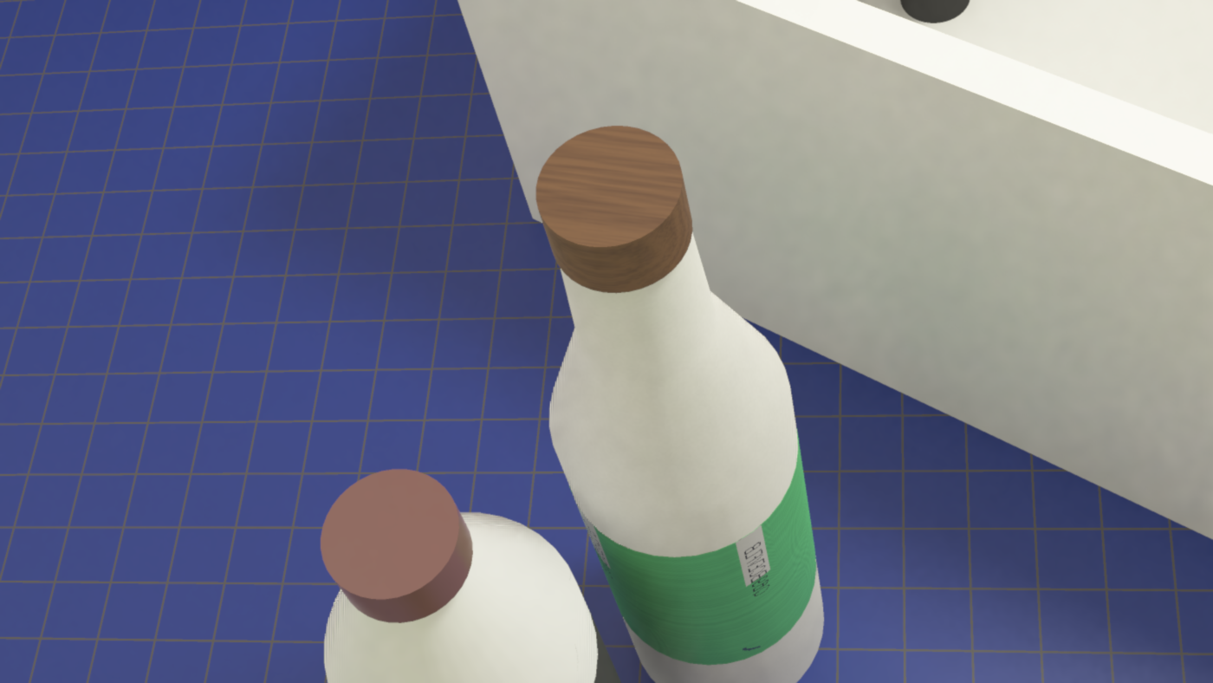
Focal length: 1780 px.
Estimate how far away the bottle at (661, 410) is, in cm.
43.0
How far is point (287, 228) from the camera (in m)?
0.660
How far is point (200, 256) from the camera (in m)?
0.660
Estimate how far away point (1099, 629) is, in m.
0.532
